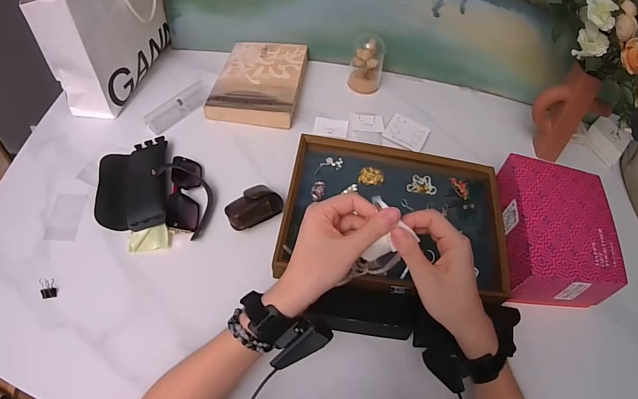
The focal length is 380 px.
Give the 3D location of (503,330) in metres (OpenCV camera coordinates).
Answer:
(0.284, 0.193, 0.495)

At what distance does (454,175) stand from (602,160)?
1.688ft

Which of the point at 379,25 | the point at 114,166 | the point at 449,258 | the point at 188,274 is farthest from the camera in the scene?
the point at 379,25

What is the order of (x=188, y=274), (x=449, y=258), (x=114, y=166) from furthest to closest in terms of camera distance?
(x=114, y=166) → (x=188, y=274) → (x=449, y=258)

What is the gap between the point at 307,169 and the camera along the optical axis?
62.7cm

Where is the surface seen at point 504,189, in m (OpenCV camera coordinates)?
(0.320, -0.016, 0.589)

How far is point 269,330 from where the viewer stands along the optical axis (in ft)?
1.162

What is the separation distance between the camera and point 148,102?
72.2 cm

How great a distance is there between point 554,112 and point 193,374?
815 mm

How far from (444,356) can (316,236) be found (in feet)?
0.654

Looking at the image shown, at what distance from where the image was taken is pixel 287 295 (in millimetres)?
356

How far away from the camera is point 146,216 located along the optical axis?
55.7 cm

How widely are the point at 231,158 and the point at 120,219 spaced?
0.225m

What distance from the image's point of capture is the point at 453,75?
0.836 meters

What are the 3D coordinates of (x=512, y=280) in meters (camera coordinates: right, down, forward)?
(0.298, 0.121, 0.511)

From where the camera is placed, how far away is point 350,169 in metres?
0.636

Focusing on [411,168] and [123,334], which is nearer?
[123,334]

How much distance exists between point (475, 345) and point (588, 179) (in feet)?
1.508

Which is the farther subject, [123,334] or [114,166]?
[114,166]

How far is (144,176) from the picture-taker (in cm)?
59.0

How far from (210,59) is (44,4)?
0.420 metres

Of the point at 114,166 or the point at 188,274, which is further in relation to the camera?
the point at 114,166

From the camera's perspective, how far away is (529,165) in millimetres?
566
